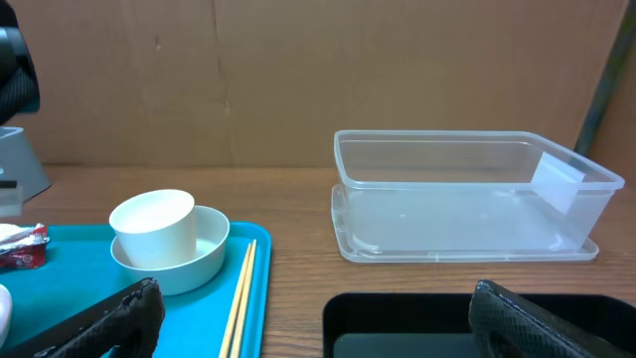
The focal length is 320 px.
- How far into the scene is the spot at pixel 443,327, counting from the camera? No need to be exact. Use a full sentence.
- From the lens, the spot at pixel 443,327 is about 285 mm away.
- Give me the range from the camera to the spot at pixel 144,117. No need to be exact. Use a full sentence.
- The spot at pixel 144,117 sits 598 mm from the camera.
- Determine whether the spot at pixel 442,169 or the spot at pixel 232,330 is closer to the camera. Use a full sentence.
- In the depth comparison of the spot at pixel 442,169 and the spot at pixel 232,330, the closer one is the spot at pixel 232,330.
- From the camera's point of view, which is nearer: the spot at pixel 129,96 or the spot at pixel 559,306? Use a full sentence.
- Between the spot at pixel 129,96 and the spot at pixel 559,306, the one closer to the camera is the spot at pixel 559,306.
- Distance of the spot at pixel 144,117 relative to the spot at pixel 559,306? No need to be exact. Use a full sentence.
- As the crow flies, the spot at pixel 559,306 to the spot at pixel 144,117 is 659 mm.
